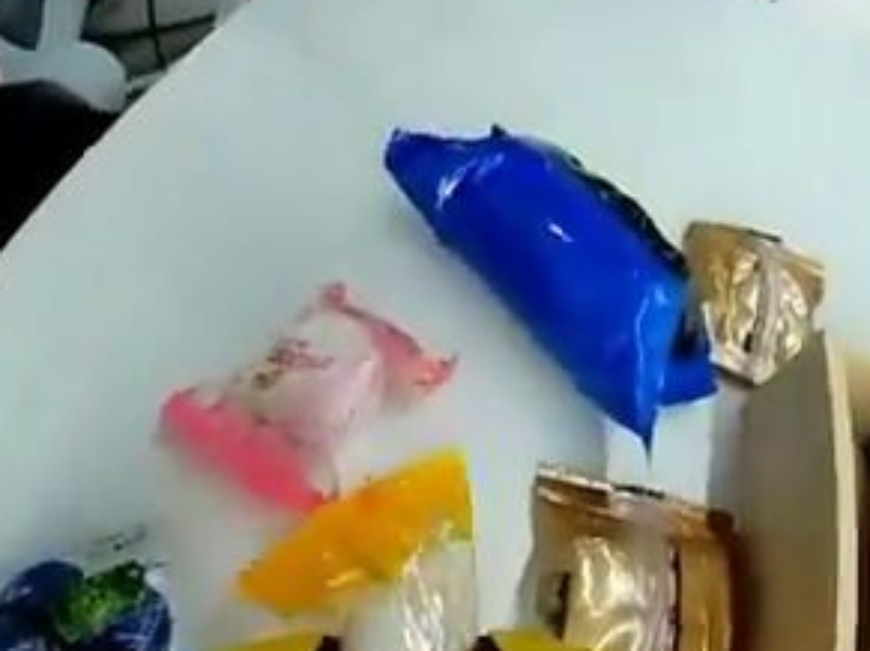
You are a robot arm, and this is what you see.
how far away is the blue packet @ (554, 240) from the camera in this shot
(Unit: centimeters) About 16.2 centimeters from the camera.
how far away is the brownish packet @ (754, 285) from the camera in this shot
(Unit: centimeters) About 20.7 centimeters from the camera.
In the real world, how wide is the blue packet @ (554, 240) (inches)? Roughly 1.8 inches.
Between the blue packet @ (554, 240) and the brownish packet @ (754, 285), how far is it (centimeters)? roughly 10.0 centimeters
